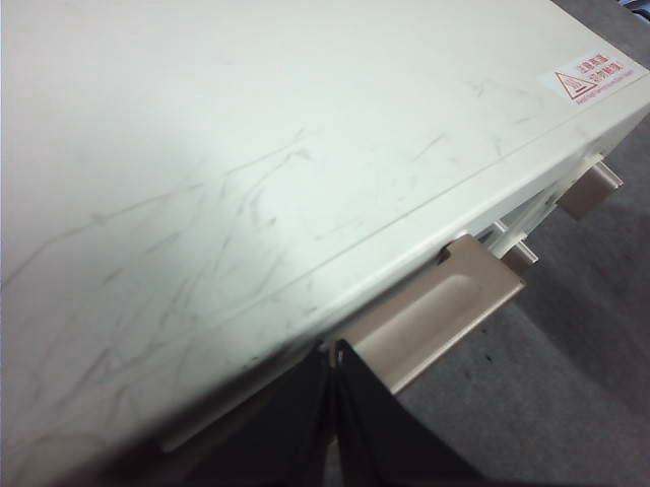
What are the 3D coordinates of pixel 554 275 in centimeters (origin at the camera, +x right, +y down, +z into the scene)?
(19.6, 2.8, 41.1)

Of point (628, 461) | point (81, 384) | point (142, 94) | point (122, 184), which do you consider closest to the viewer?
point (81, 384)

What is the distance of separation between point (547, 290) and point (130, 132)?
0.364 m

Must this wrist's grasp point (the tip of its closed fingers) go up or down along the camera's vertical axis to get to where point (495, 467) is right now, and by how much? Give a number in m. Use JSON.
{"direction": "down", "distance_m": 0.123}

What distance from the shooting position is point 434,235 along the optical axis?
148 millimetres

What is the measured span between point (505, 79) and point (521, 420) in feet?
0.808

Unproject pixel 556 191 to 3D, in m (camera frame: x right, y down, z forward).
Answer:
(0.115, -0.027, 0.239)

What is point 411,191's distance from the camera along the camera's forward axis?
0.155 m

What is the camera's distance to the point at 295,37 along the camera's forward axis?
0.188 meters

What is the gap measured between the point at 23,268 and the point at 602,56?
25.3 centimetres

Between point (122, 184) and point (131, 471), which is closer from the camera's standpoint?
point (131, 471)

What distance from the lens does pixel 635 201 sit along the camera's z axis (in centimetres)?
48.7

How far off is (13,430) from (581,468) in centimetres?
34.9

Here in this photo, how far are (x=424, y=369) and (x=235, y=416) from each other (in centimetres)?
5.5

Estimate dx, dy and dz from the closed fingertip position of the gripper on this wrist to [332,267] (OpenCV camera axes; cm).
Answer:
(0.0, -2.0, 0.1)

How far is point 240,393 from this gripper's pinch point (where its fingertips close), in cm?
2.9

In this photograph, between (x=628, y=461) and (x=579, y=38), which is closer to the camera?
(x=579, y=38)

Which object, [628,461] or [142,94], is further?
[628,461]

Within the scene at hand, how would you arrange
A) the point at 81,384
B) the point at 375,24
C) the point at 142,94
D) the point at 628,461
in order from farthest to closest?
the point at 628,461
the point at 375,24
the point at 142,94
the point at 81,384

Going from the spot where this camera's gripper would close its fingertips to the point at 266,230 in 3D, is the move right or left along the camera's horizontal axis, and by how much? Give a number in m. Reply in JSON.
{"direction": "left", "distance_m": 0.019}

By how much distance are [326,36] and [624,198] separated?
1.404 ft

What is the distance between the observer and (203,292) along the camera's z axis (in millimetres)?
122

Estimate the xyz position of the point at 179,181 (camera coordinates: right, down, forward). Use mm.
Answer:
(-46, -19, 140)

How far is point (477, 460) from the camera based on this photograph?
311 millimetres

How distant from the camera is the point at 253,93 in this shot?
16.6 centimetres

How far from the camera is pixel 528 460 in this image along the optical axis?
0.318 meters

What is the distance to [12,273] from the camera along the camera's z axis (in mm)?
116
